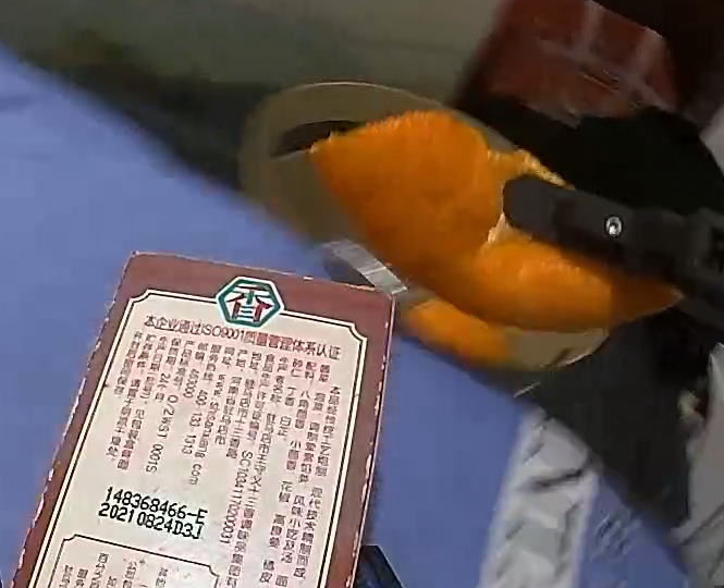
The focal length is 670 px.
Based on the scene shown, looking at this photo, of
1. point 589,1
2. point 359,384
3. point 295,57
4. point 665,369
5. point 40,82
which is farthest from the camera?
point 589,1

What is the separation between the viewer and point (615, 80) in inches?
40.48

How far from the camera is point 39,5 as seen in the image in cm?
40.8

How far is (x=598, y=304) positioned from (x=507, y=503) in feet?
0.223

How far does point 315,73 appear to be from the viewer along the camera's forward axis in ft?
1.392

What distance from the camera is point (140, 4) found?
399 mm

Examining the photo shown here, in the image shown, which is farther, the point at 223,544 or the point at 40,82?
the point at 40,82

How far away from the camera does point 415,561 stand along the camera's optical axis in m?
0.176

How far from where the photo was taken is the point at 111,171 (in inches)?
8.95

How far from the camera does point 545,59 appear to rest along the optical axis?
1020 mm

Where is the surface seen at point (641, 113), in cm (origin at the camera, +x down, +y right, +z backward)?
(-25.6, 40.0, -85.3)

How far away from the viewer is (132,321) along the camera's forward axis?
4.69 inches

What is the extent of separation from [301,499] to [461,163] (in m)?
0.130

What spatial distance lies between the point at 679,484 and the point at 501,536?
57.9 cm

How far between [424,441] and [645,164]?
0.750 metres

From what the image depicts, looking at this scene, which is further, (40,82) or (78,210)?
(40,82)

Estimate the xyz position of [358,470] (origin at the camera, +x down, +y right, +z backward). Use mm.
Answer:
(29, 0, -109)

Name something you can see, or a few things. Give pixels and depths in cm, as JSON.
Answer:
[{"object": "orange peel", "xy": [453, 220], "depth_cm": 20.6}]
